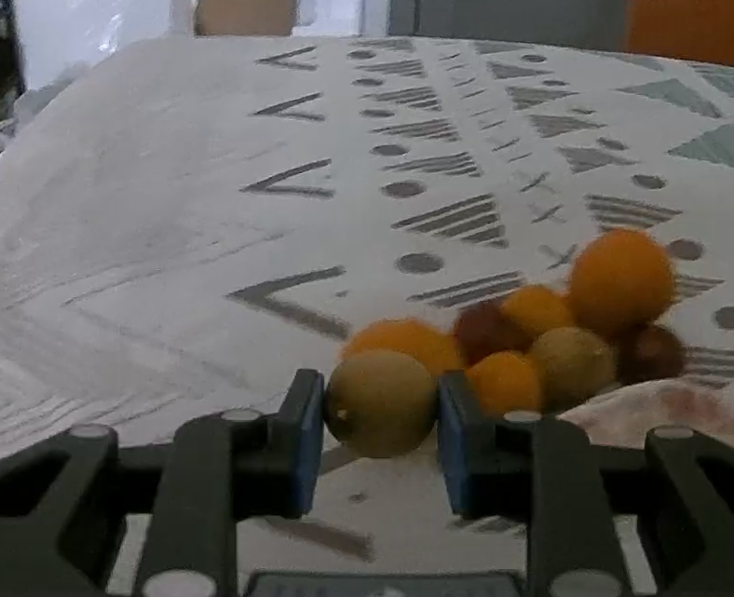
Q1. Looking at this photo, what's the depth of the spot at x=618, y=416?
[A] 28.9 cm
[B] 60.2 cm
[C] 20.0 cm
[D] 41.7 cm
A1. C

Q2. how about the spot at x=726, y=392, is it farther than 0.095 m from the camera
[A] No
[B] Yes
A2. B

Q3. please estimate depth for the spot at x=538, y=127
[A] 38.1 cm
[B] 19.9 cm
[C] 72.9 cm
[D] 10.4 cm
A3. A

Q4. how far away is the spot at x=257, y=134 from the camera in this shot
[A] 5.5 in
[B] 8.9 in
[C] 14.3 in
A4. C

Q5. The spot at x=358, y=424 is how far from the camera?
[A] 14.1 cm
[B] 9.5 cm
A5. A

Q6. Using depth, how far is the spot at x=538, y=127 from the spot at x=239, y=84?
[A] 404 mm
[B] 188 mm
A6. B

